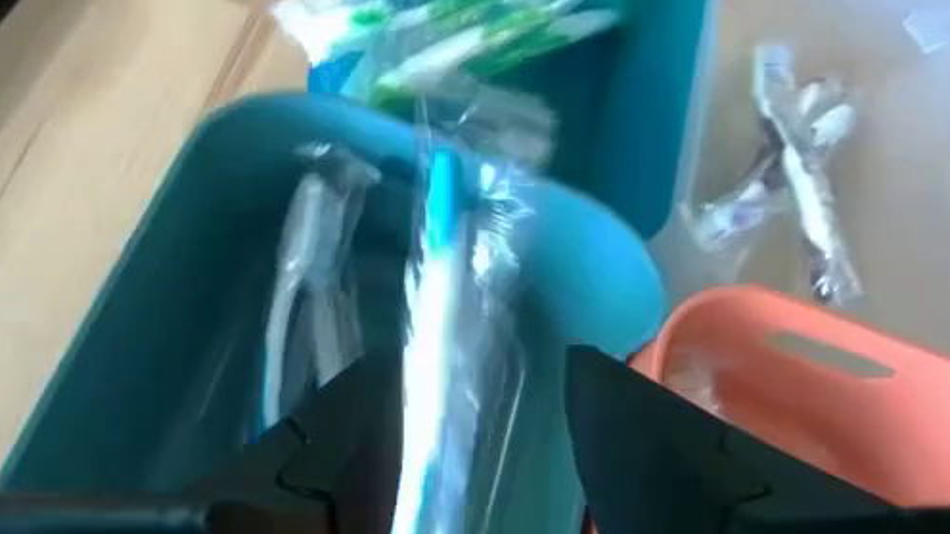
- With 20 centimetres more along my pointing direction, would I still be short of the orange bin at (862, 402)? (yes/no)
- no
- How far forward is the teal bin at (144, 412), measured from the fingertips along where the gripper points in centimeters?
- about 6.0 centimetres
- which direction should the robot hand go, and how much, to face the orange bin at (862, 402) straight on
(Unit: centimeters)
- right: 14.6 centimetres and down: 6.5 centimetres
